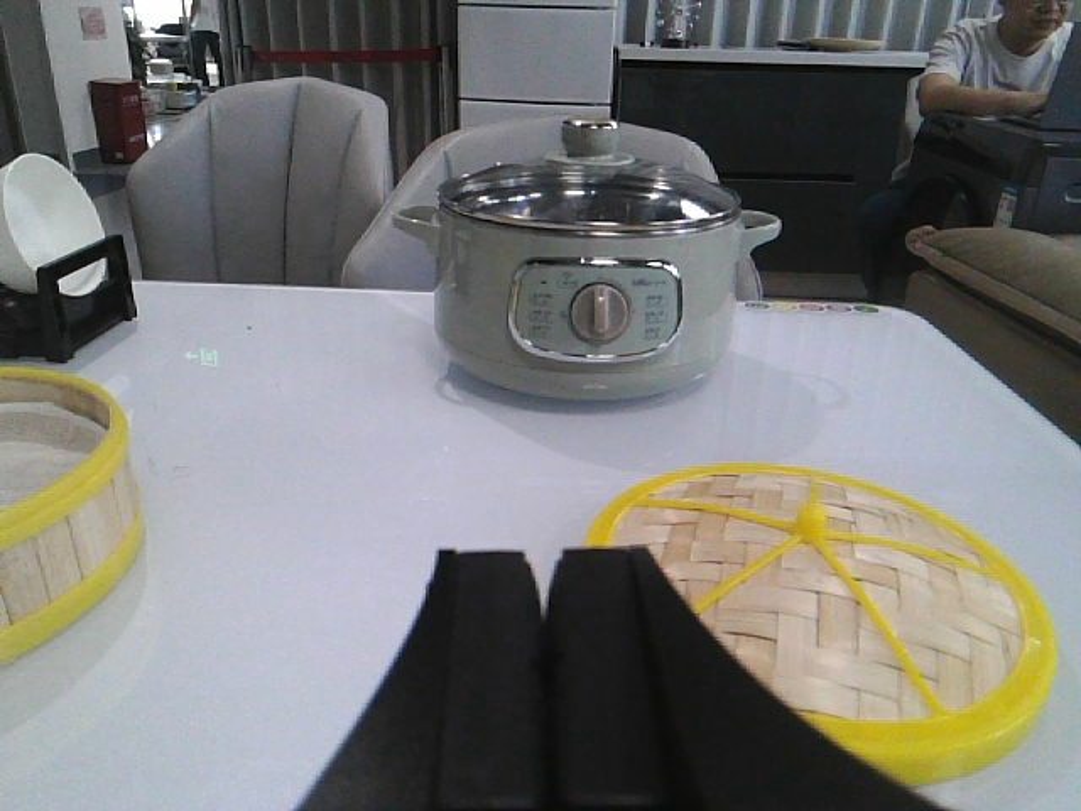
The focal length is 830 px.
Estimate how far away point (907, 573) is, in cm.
38.9
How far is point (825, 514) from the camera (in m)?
0.408
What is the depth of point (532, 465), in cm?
54.6
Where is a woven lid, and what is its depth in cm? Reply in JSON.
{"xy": [836, 610], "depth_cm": 36.5}
